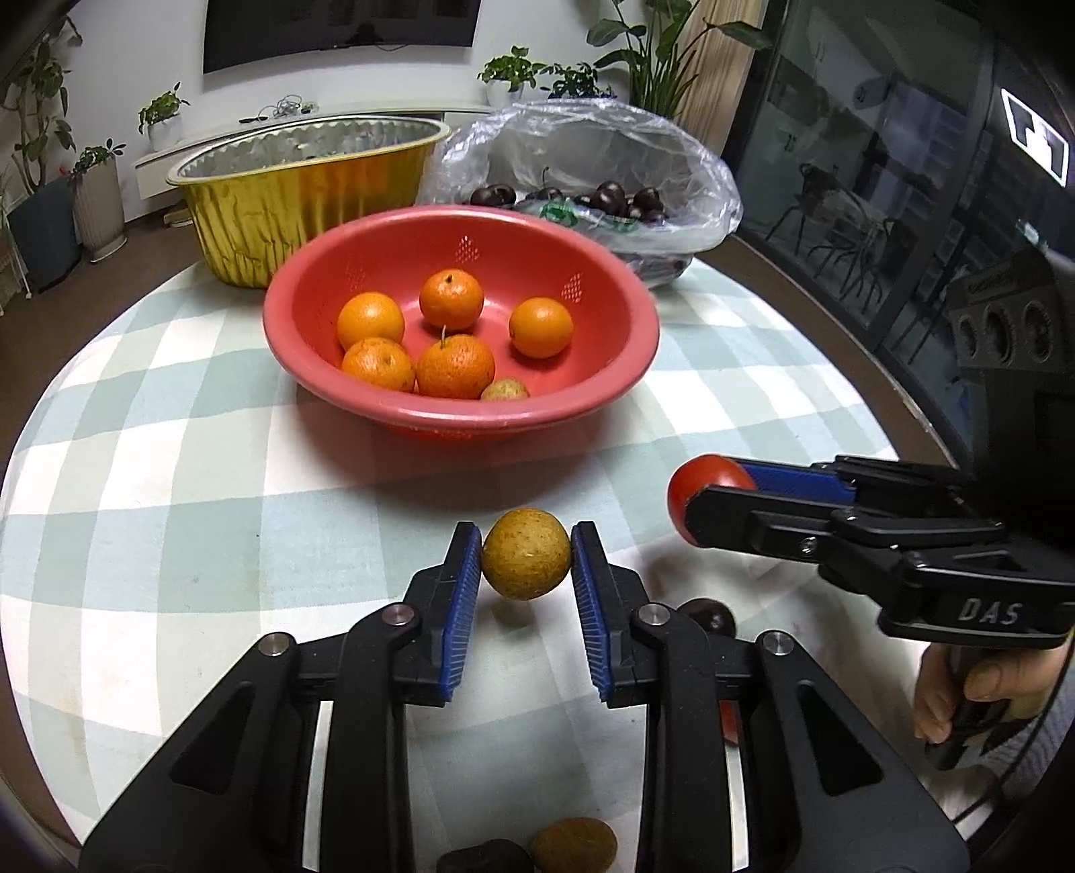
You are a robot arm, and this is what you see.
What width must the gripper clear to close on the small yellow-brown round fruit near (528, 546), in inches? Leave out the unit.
1.0

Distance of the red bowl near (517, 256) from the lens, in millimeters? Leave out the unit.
261

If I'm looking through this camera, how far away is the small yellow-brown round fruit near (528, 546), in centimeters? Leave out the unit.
10.8

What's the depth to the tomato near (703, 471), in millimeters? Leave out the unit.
126

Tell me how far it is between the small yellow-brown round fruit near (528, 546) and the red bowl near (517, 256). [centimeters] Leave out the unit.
21.3

